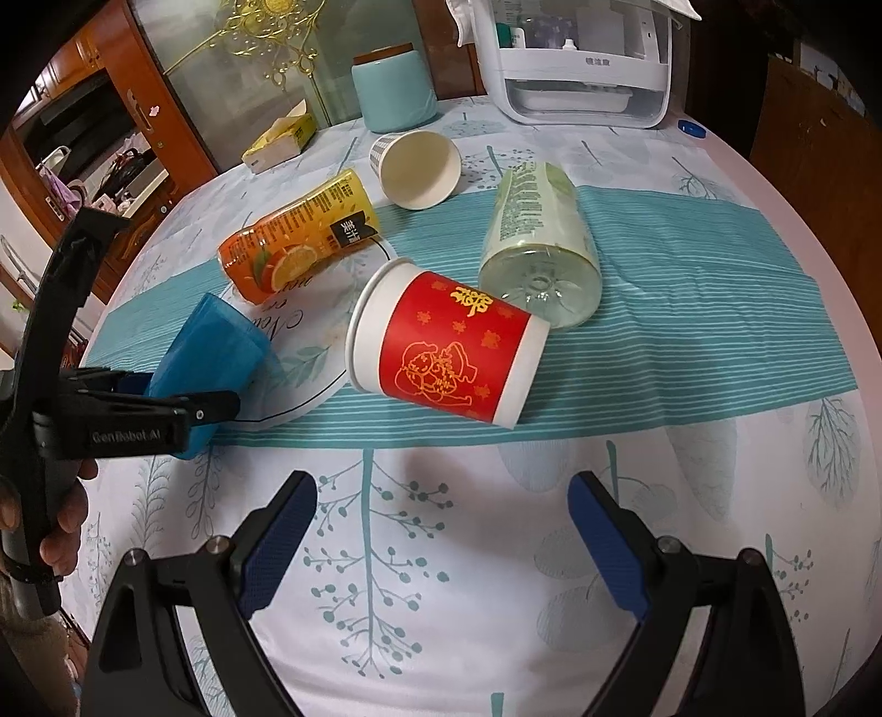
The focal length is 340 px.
- Which way should the gripper drift, left or right, to bump into the teal striped cloth at pixel (688, 308)?
- right
- Of the two sideways gaps around the teal striped cloth at pixel (688, 308), is the gap to the left border the smaller one?
- no
